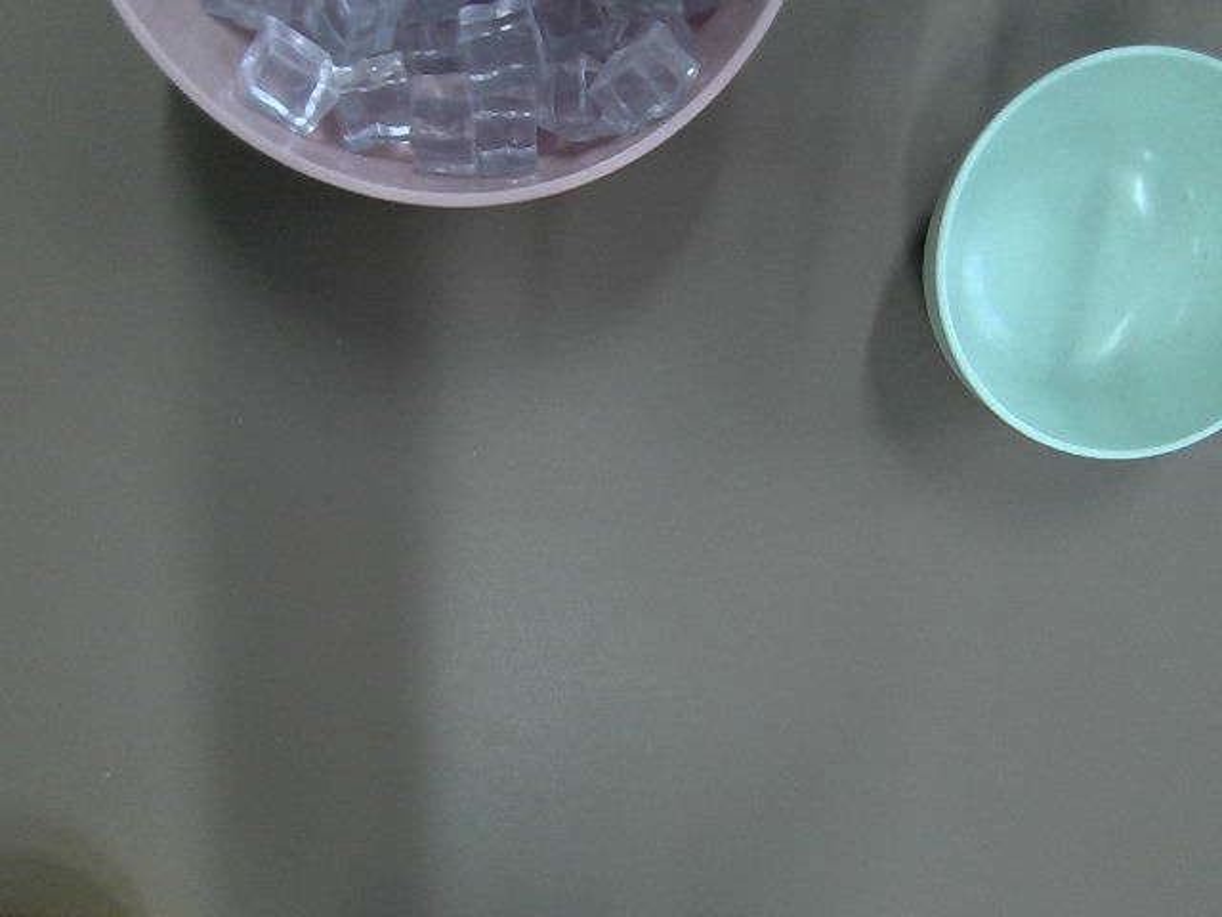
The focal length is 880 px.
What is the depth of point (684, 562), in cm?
35.7
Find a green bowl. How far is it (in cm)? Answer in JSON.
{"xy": [1075, 243], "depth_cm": 33.8}
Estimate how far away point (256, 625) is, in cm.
35.0
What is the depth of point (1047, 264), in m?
0.339
